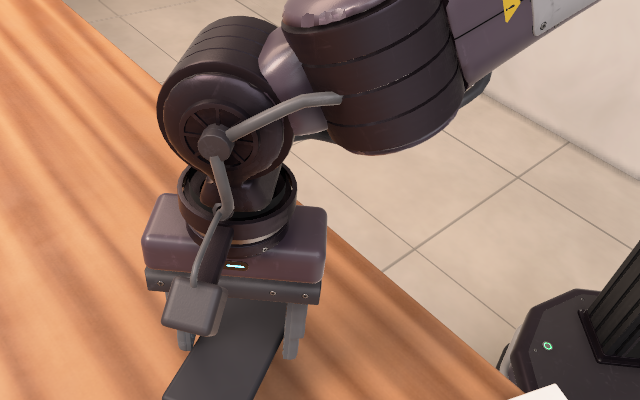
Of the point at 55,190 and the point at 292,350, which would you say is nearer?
the point at 292,350

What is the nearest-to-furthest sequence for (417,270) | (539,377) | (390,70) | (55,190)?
(390,70) → (55,190) → (539,377) → (417,270)

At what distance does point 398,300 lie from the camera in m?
0.535

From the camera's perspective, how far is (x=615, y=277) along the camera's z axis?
109.4 cm

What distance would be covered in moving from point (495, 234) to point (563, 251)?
217 millimetres

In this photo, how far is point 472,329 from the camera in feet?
4.759

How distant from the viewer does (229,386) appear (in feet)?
1.280

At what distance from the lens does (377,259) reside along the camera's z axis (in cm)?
159.4

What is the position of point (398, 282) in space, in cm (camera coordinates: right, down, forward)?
(22.2, 23.3, 153.9)

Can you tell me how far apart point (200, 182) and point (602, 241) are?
1774 millimetres

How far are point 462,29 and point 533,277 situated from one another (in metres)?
1.529

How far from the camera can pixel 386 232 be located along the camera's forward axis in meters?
1.684

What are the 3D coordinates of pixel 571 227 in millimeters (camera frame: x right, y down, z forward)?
(839, 92, 1818)

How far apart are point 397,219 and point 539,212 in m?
0.515

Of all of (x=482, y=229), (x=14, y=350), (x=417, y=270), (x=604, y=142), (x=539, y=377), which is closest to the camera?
(x=14, y=350)

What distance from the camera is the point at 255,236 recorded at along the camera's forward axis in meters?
0.303

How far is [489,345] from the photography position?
55.88 inches

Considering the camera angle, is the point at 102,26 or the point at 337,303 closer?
the point at 337,303

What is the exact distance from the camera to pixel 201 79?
242mm

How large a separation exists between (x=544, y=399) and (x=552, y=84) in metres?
1.964

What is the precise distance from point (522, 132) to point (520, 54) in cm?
31.8

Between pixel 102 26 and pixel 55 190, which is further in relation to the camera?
pixel 102 26

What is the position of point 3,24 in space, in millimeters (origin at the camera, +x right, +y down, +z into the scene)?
(-485, -269, 834)
